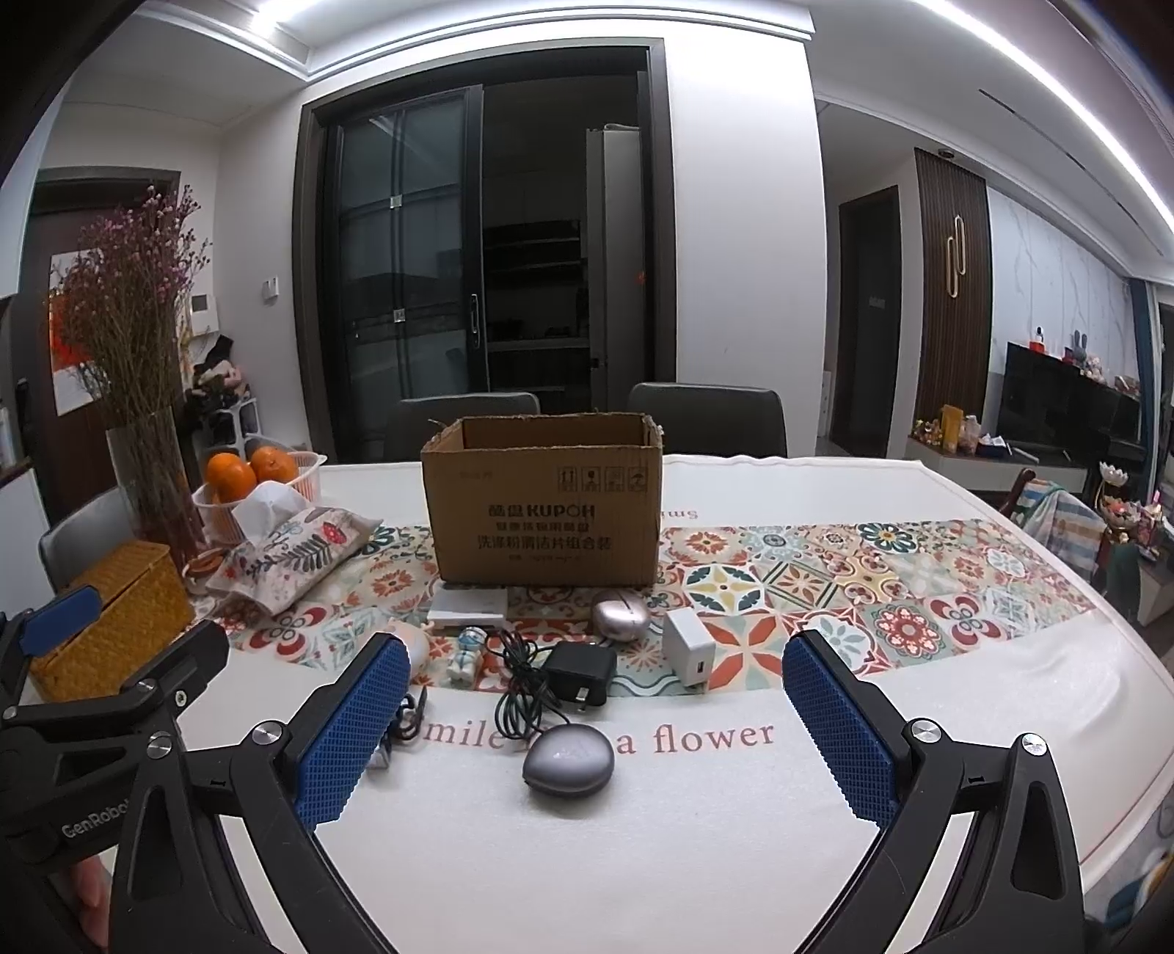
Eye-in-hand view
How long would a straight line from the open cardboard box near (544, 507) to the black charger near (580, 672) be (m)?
The distance is about 0.164 m.
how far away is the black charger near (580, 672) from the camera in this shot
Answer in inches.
I'd estimate 12.3 in.
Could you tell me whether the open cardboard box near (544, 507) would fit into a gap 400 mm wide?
yes
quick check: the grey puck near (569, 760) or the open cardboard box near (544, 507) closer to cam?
Pretty sure it's the grey puck.
